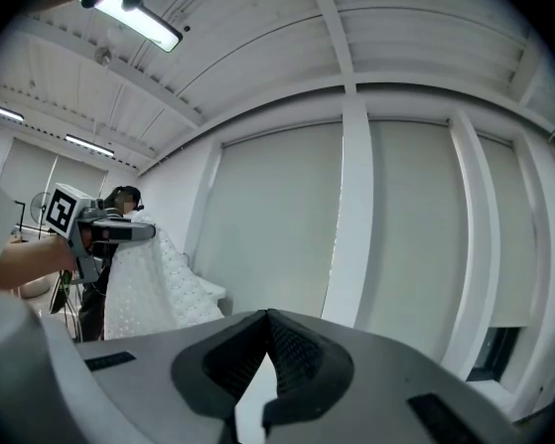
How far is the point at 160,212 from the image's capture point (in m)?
2.03

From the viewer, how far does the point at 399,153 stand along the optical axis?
0.94 meters

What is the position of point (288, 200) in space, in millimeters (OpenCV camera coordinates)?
(92, -184, 1253)

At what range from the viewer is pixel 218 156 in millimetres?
1829

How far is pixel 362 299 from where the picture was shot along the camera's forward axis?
0.84 metres

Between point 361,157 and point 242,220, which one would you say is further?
point 242,220

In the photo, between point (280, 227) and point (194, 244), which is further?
point (194, 244)

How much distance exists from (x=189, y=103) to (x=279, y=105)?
3.868 ft

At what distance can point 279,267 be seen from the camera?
114.3cm

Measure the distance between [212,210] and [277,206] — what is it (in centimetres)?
82.9

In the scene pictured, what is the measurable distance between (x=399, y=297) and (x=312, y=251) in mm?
676

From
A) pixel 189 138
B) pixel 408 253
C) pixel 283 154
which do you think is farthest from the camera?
pixel 189 138

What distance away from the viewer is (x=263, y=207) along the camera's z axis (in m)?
1.34

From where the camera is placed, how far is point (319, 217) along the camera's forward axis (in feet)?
3.64

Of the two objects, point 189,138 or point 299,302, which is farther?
point 189,138

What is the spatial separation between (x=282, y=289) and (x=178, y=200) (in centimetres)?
177.6

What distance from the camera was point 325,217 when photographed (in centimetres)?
108.8

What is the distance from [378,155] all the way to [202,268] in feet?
6.60

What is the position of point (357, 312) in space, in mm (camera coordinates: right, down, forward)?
(545, 592, 835)

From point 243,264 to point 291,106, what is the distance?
5.071 feet

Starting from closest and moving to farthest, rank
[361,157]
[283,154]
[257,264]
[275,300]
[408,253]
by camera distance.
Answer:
[408,253], [361,157], [275,300], [257,264], [283,154]

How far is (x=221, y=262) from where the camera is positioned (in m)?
1.41

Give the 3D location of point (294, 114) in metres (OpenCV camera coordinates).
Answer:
(0.171, -1.049, 1.312)
